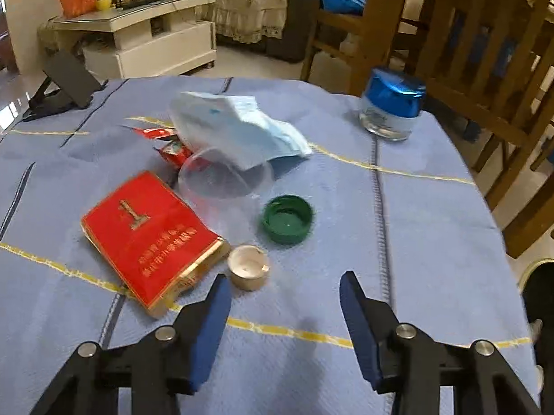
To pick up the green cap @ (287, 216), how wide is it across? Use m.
0.031 metres.
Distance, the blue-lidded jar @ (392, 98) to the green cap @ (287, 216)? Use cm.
16.0 centimetres.
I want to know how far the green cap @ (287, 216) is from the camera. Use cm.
18.3 centimetres.
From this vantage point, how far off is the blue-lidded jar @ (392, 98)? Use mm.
238 millimetres.
